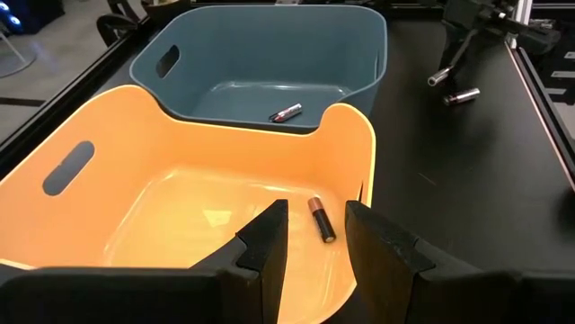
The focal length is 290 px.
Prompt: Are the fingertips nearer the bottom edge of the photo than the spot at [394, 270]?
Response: No.

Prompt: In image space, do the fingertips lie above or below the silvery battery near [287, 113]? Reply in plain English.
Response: The fingertips appear below the silvery battery near [287, 113] in the picture.

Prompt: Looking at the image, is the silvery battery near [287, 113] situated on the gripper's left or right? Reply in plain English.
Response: With respect to the fingers, the silvery battery near [287, 113] is located on the left.

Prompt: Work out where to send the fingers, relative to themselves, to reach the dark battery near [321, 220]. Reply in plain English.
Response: The arm brings its fingertips to the dark battery near [321, 220] by translating the gripper 2.1cm to the right, 10.0cm down and 16.5cm forward.

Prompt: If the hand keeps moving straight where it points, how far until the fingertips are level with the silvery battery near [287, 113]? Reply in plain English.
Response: Along the tool axis, the silvery battery near [287, 113] sits beyond the tool tip by 35.4cm.

